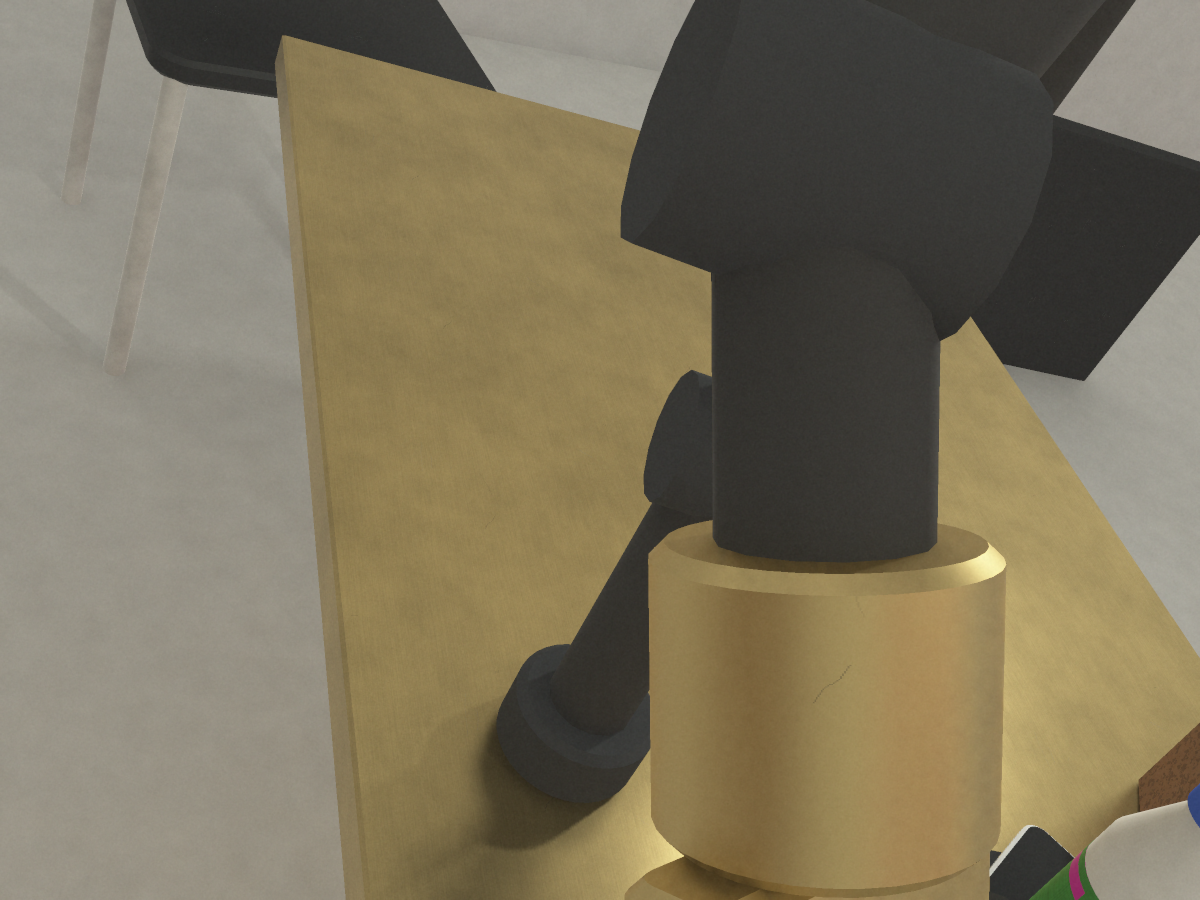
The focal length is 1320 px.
| estimated depth of the spot at pixel x=643, y=715 | 613mm |
| the spot at pixel x=729, y=655 range from camera | 223mm |
| measured depth of the spot at pixel x=1036, y=881 | 669mm |
| range to the spot at pixel x=166, y=391 | 1728mm |
| deeper object, the spot at pixel x=586, y=600 vs the spot at pixel x=1185, y=886 | the spot at pixel x=586, y=600 |
| the spot at pixel x=637, y=607 observed depth | 546mm |
